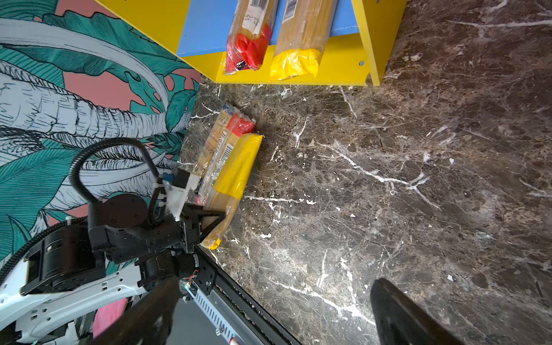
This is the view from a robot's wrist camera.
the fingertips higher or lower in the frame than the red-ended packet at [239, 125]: lower
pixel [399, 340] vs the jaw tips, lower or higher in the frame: lower
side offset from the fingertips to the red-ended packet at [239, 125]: 3.5 inches left
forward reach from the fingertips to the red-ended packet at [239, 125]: 16.8 inches
